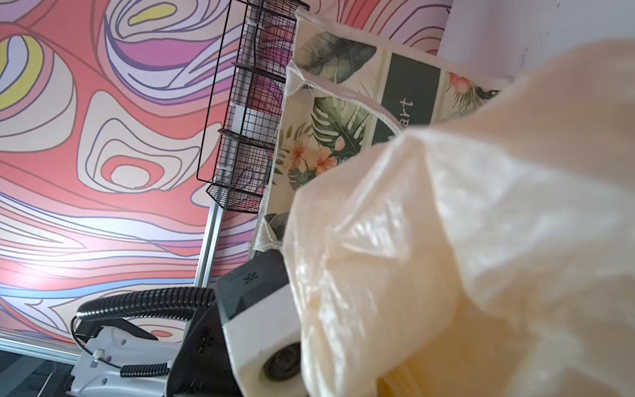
Question: depth of the spot at pixel (408,0)
Answer: about 67.7 centimeters

Question: Please tell me the depth of the spot at pixel (203,206) as seen from the camera.
Answer: about 75.2 centimeters

Question: I need to know: is the spot at pixel (30,266) over 54 centimeters from the camera?
Answer: yes

Question: For this image, determine the depth of the spot at pixel (121,9).
Answer: about 67.5 centimeters

Question: When you look at this photo, can you tell me which of the two, the spot at pixel (91,158) or the spot at pixel (436,83), is positioned farther away from the camera that took it?
Answer: the spot at pixel (91,158)

Question: Depth of the spot at pixel (58,301) from the viewer?
Answer: about 79.1 centimeters

Question: How far apart are the spot at pixel (30,266) and the spot at pixel (58,301) in real space, point to point?
Answer: about 9.7 centimeters

